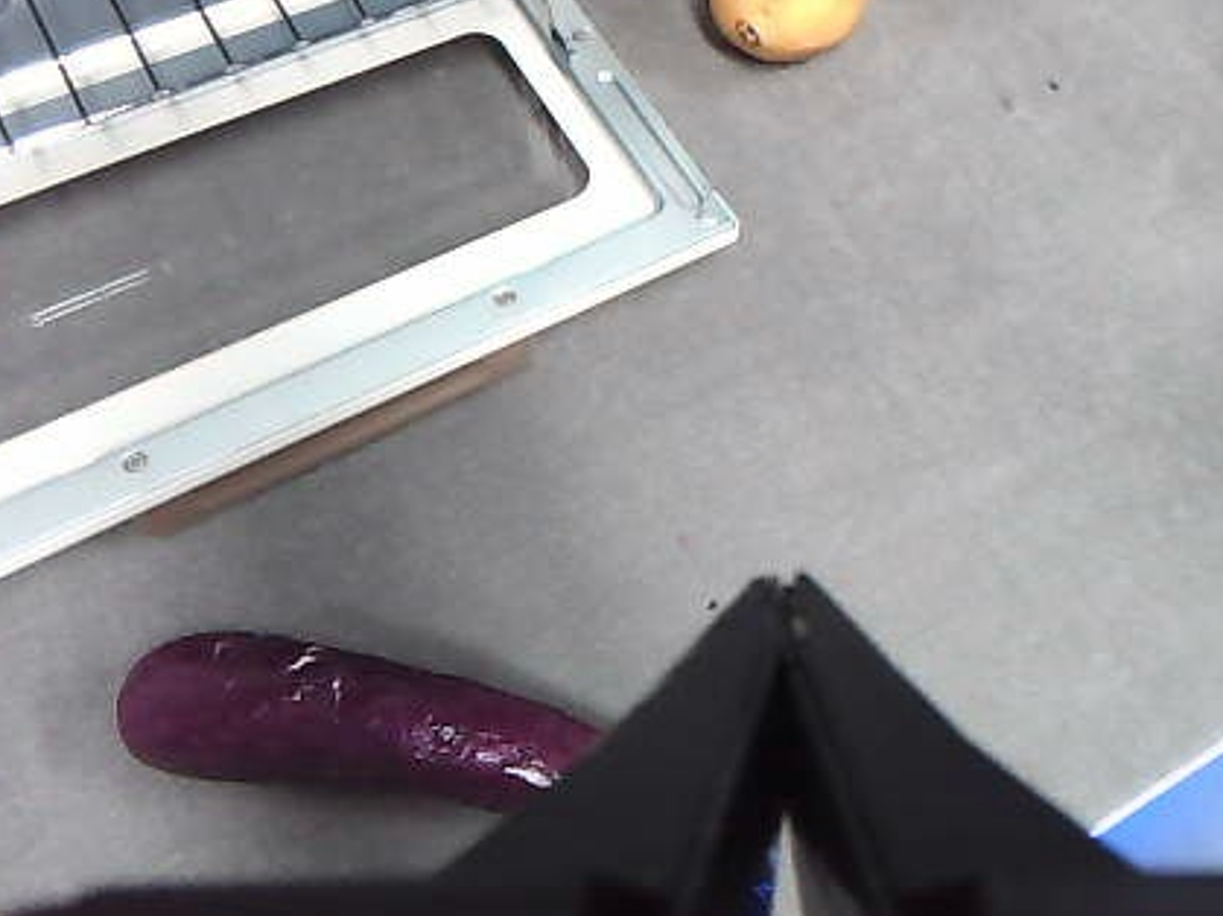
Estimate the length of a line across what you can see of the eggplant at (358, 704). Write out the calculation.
Real size: about 3.9 cm
Edge pixels: (349, 790), (364, 654)
Size in the image = sqrt((364 - 349)^2 + (790 - 654)^2) = 137 px
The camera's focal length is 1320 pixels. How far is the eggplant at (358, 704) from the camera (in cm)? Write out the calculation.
Distance = focal length * real size / size in the image = 1320 * 3.9 / 137 = 37.6 cm
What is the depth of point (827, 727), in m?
0.10
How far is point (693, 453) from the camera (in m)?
0.48
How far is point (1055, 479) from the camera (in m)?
0.49
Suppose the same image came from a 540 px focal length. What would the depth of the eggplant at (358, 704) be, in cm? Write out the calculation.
Distance = focal length * real size / size in the image = 540 * 3.9 / 137 = 15.4 cm
